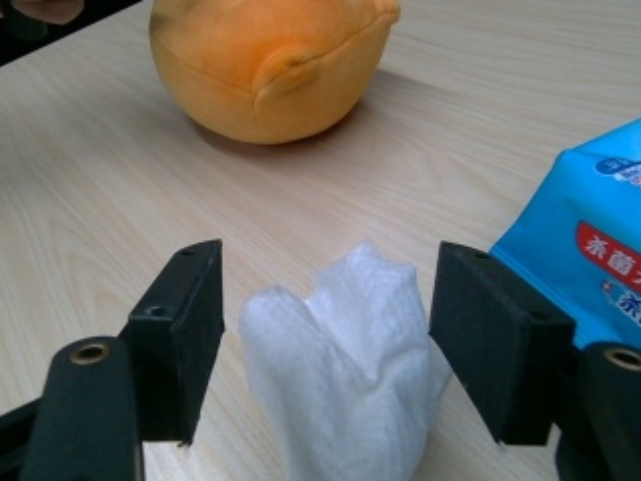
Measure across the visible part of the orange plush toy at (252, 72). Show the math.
True span ≈ 12.2 cm
Edges: (159, 72), (371, 72)
Span in pixels = 371 − 159 = 212 px
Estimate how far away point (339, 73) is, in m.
0.229
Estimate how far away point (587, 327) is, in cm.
13.3
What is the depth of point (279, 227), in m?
0.232
